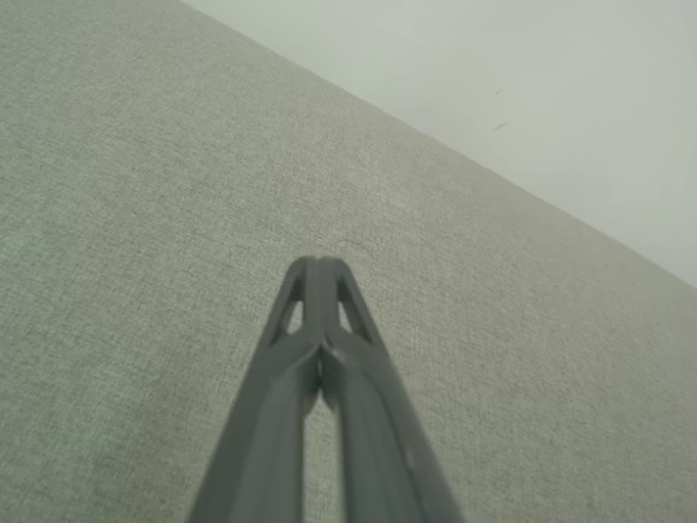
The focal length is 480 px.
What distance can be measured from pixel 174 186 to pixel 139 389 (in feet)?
0.336

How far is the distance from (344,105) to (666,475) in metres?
0.328

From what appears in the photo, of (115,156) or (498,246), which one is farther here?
(498,246)

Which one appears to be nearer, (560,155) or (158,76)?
(158,76)

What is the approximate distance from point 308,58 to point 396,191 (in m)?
0.360

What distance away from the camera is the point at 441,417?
0.213 meters

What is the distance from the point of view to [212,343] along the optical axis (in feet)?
0.590

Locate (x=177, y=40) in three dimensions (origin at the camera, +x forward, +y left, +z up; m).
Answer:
(0.327, 0.122, 0.160)

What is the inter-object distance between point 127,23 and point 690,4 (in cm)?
60.7

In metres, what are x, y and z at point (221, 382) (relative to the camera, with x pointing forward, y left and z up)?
(0.173, 0.047, -0.045)

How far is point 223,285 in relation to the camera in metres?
0.198

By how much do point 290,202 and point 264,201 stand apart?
16 mm

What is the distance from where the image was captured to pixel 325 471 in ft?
0.578

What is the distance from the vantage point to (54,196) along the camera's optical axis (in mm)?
184

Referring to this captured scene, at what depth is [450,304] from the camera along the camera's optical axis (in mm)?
266

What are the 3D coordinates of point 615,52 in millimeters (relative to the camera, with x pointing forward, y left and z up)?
(589, -320, 252)

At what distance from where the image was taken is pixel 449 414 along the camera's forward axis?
8.53 inches

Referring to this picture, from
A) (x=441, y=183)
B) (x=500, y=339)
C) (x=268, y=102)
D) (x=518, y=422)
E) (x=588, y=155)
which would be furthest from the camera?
(x=588, y=155)

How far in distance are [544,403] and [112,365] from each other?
210 millimetres

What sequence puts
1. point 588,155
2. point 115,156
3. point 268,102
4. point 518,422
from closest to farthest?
point 115,156 → point 518,422 → point 268,102 → point 588,155

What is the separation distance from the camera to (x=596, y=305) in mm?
357

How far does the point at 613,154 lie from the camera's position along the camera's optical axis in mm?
674

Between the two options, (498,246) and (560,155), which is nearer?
(498,246)
